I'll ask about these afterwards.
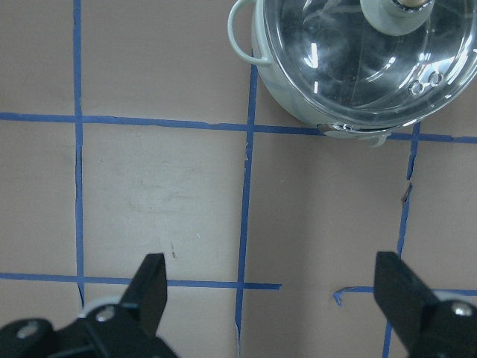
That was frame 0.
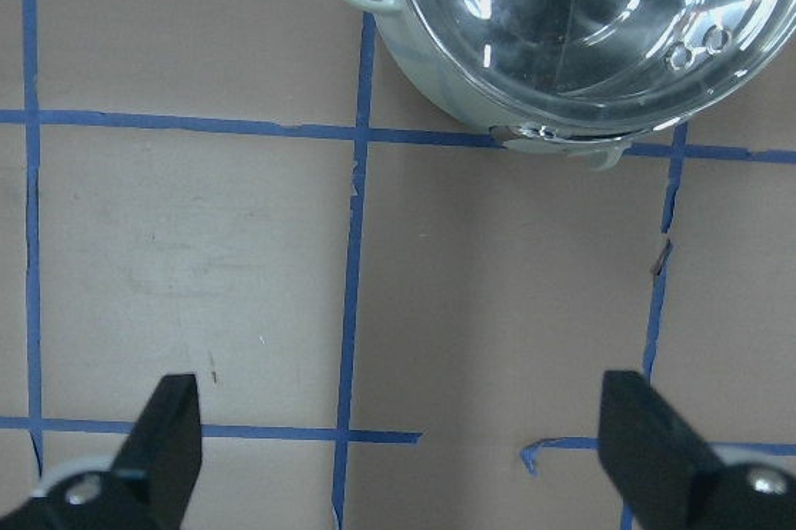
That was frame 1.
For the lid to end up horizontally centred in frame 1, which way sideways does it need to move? Left.
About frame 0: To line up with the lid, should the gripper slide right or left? Right.
